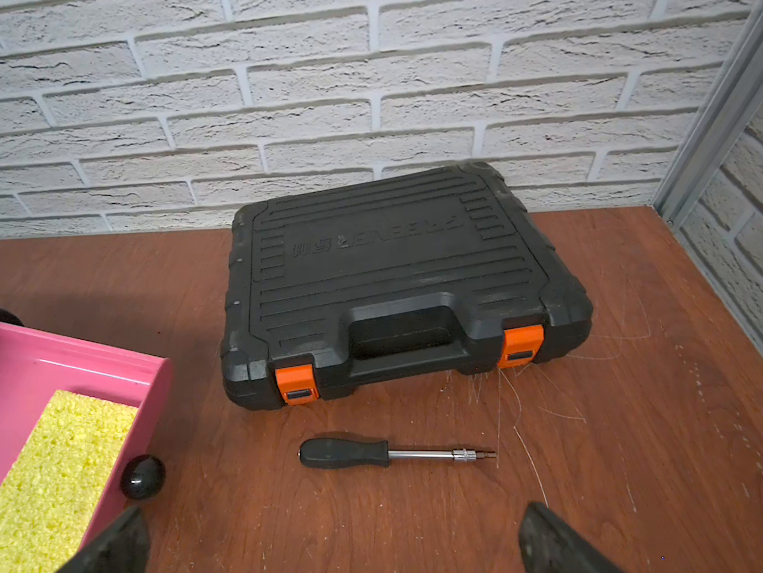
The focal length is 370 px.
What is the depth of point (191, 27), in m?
0.45
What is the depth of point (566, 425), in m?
0.37
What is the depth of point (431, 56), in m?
0.44
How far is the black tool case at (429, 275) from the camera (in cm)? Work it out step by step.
Physical size ≈ 35.4 cm
Opposite edges: (226, 311), (555, 253)
Size in the image = √((555 - 226)² + (311 - 253)²) = 334 px
Depth = focal length · physical size / size in the image = 370 · 35.4 / 334 = 39.2 cm
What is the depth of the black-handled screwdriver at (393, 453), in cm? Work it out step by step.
Physical size ≈ 18.5 cm
Opposite edges: (299, 453), (495, 453)
Size in the image = 495 - 299 = 196 px
Depth = focal length · physical size / size in the image = 370 · 18.5 / 196 = 34.9 cm
